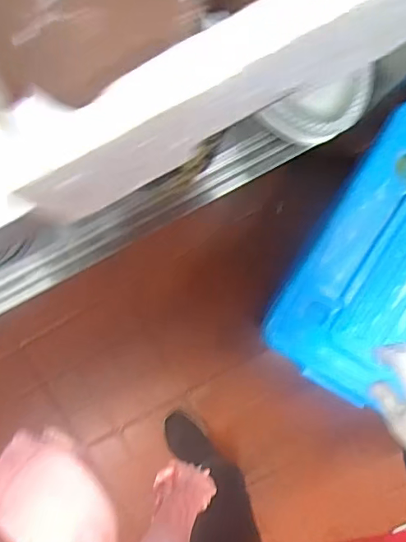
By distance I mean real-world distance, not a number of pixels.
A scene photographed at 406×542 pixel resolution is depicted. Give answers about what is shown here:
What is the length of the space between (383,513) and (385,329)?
59.4cm

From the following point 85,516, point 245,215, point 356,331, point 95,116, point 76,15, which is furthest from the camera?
point 245,215

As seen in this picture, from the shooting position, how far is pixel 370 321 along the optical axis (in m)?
0.846

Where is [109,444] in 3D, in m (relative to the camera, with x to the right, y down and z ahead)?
(-0.231, 0.430, 1.121)

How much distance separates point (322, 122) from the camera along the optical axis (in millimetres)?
833

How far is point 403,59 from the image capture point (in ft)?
2.549

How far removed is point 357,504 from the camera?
1.141 m

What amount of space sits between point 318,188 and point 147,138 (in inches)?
35.67

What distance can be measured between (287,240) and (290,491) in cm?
64.0

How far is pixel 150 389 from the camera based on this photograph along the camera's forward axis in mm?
1196

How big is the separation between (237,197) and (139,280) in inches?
11.85

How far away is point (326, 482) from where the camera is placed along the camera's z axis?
45.58 inches

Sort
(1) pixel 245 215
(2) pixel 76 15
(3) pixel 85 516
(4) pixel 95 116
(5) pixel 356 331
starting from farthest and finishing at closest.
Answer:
1. (1) pixel 245 215
2. (5) pixel 356 331
3. (3) pixel 85 516
4. (2) pixel 76 15
5. (4) pixel 95 116

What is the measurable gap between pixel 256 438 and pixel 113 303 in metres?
0.493

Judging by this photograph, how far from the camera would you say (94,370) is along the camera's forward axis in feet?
3.890

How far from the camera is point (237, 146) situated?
0.928 metres

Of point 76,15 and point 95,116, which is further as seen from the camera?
point 76,15

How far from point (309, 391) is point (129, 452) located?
0.473m

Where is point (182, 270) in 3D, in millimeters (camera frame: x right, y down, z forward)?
(-50, 6, 1149)

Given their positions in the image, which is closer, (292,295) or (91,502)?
(91,502)

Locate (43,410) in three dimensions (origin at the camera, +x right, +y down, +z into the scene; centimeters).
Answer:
(-40.8, 35.9, 117.2)

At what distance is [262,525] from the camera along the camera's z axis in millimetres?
1153

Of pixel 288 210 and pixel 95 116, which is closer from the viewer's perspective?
pixel 95 116
